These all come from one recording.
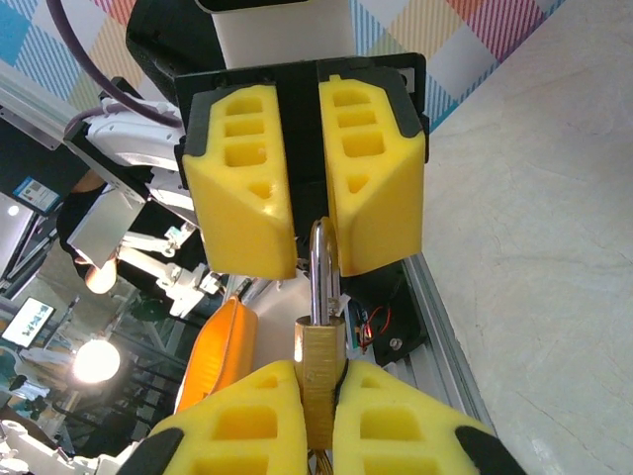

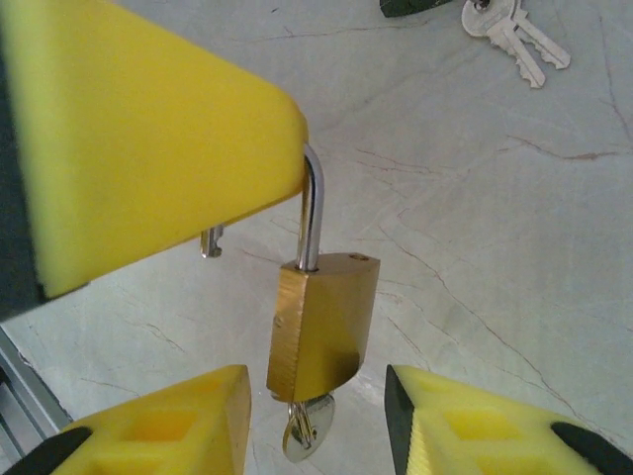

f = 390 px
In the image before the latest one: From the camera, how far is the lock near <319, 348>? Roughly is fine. The z-distance from the camera to the lock near <319, 348> is 8 cm.
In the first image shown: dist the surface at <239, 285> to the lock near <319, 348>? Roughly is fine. The lock near <319, 348> lies at a distance from the surface at <239, 285> of about 96 cm.
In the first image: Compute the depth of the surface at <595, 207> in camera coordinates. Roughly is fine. The camera is separated from the surface at <595, 207> by 33 cm.
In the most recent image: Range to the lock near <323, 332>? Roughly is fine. The camera is separated from the lock near <323, 332> by 7 cm.
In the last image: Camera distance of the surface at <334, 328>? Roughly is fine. The distance between the lens and the surface at <334, 328> is 7 cm.
